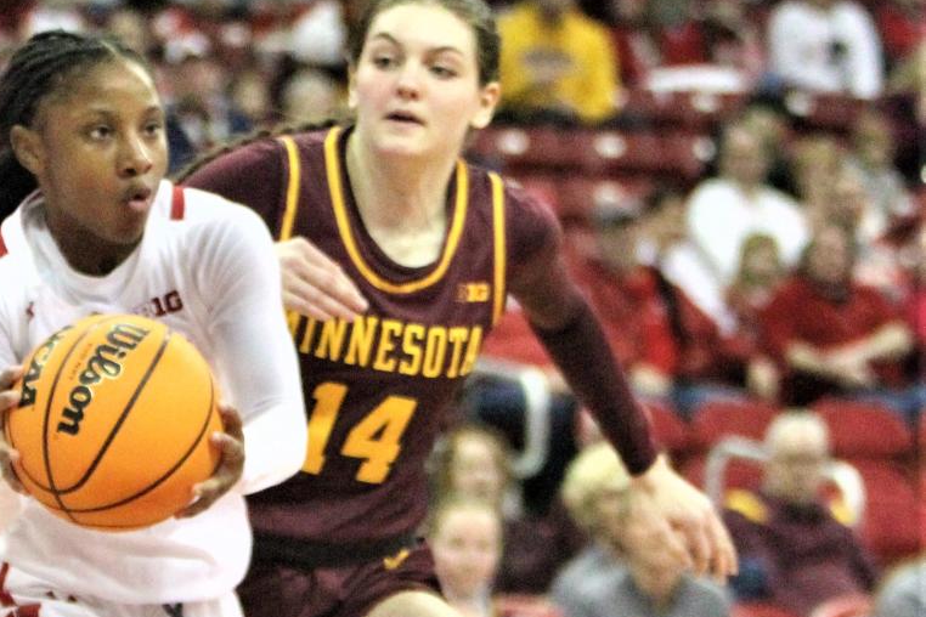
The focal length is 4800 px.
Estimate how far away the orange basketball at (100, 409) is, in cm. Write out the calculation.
Edges: (6, 422), (221, 422)
Physical size ~ 26.3 cm
Size in the image = 221 - 6 = 215 px
Depth = focal length * physical size / size in the image = 4800 * 26.3 / 215 = 587.2 cm
